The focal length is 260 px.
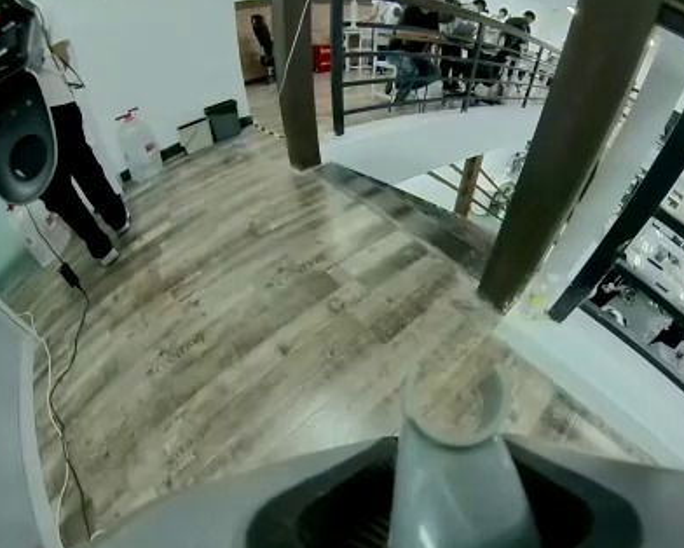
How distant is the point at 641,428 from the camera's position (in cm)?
36.9

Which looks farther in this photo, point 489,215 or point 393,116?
point 489,215

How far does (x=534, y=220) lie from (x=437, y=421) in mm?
640

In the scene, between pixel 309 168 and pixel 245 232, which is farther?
pixel 309 168

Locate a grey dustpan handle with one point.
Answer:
[454, 472]

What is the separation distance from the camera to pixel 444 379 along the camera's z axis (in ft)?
2.380

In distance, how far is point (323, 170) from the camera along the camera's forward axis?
1.734m

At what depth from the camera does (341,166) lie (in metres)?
1.746

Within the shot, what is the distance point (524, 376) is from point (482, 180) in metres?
3.871

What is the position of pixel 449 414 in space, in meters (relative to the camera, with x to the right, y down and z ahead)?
(0.292, 0.411, 0.649)

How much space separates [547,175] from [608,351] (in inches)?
25.72

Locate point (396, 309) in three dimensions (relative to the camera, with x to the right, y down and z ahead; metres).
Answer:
(0.193, 0.127, 0.930)

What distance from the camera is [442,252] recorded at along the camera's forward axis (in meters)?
1.104

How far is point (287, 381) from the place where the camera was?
81.4 cm

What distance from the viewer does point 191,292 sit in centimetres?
114.4

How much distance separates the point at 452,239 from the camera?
1149mm

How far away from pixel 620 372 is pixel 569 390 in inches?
7.70

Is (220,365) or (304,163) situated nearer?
(220,365)
